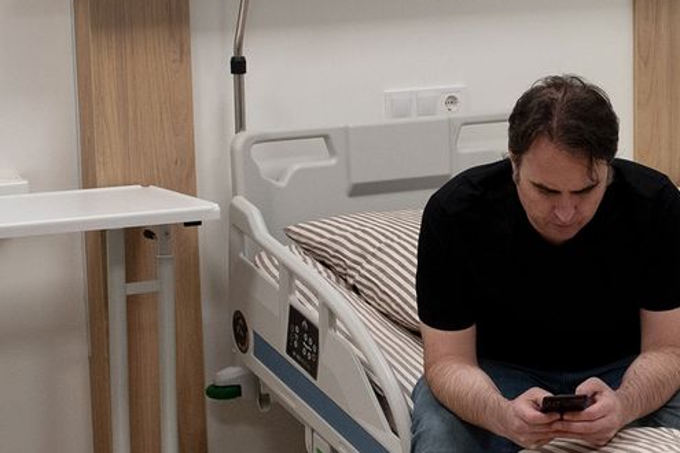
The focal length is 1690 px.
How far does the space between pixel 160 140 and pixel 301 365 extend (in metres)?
0.64

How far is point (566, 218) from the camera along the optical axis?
2666mm

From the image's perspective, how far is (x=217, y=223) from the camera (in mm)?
3879

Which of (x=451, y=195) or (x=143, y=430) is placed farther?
(x=143, y=430)

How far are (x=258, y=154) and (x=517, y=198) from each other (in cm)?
109

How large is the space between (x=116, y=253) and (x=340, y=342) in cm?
52

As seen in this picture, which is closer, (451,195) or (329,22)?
(451,195)

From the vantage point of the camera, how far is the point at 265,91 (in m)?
3.88

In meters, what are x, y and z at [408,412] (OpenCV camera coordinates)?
(0.12, 0.33, 3.00)

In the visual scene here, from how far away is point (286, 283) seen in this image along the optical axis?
3487mm

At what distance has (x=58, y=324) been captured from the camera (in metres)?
3.76

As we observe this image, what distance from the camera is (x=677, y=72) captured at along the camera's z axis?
4.30m

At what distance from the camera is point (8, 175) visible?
3671 millimetres

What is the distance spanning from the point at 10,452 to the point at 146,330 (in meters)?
0.40

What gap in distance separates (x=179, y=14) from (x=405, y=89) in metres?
0.60

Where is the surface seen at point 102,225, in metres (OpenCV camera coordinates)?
(-0.44, 0.00, 3.20)

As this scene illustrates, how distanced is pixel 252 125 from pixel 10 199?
2.13ft

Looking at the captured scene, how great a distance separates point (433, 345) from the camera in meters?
2.78

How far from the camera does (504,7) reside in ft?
13.5

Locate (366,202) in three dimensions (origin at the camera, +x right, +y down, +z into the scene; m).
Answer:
(0.06, -0.05, 3.81)

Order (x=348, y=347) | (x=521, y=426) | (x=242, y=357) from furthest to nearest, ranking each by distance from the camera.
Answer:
(x=242, y=357) > (x=348, y=347) > (x=521, y=426)

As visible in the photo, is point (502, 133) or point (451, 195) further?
point (502, 133)

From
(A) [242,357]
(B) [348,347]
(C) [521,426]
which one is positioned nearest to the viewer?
(C) [521,426]
